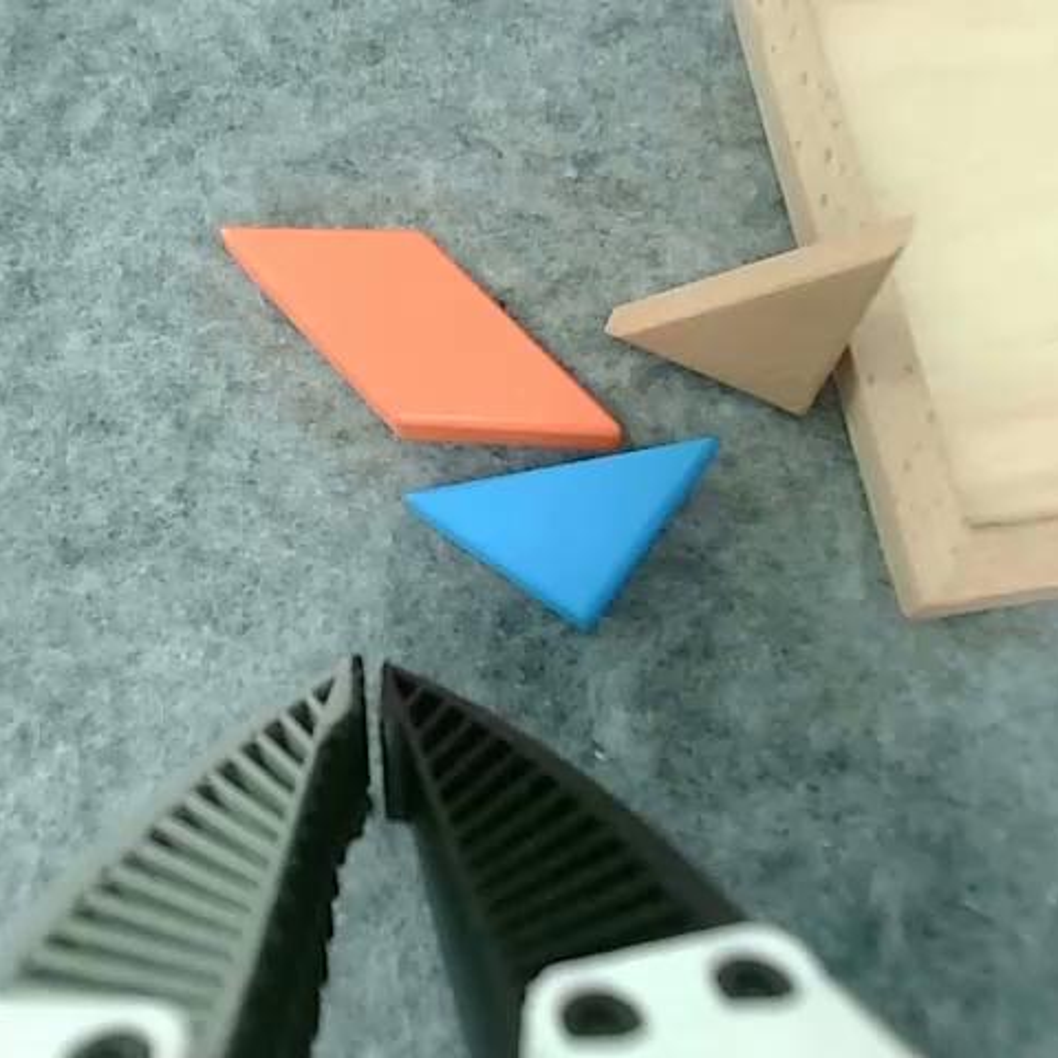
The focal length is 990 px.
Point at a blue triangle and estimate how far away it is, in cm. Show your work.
Pixel: (574, 521)
Edges: (560, 463), (591, 625)
Span in the image = √((591 − 560)² + (625 − 463)²) = 165 px
Real span ≈ 2.5 cm
Distance = focal length × real span / span in the image = 990 × 2.5 / 165 = 15.0 cm
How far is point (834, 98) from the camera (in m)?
0.166
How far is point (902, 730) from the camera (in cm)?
14.5
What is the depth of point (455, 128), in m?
0.178
